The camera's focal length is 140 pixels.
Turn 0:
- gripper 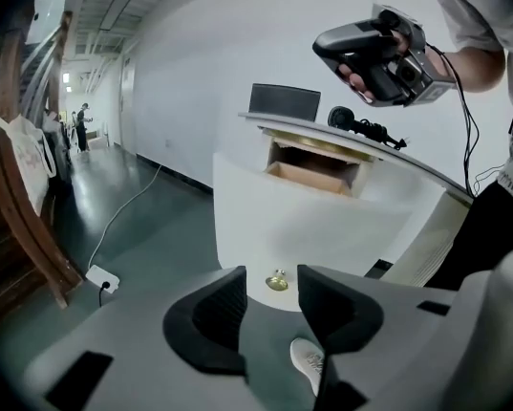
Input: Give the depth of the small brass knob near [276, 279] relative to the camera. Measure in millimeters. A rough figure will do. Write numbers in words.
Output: One hundred fifty-five millimetres.
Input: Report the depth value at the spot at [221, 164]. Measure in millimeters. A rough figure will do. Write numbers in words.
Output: One hundred fifty-eight millimetres.
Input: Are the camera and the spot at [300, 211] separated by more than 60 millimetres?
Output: Yep.
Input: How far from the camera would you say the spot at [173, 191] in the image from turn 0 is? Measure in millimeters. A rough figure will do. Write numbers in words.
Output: One thousand three hundred seventy-nine millimetres.
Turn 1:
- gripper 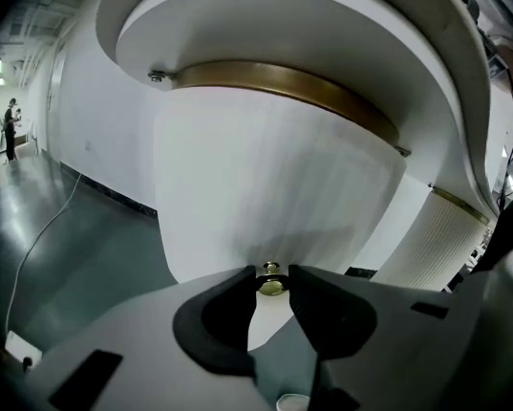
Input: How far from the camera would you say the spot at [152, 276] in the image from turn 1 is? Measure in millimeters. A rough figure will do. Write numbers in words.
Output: Six hundred fifty-six millimetres.
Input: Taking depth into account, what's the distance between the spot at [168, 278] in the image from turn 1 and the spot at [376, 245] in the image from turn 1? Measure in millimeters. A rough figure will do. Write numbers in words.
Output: One thousand one hundred thirty-two millimetres.
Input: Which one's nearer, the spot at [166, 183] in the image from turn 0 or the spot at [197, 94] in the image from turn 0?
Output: The spot at [197, 94] in the image from turn 0.
